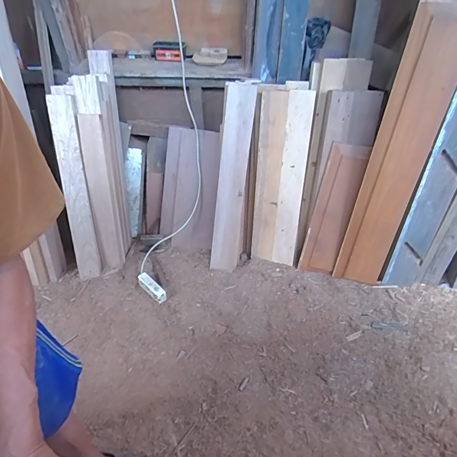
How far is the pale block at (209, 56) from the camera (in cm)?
130.5
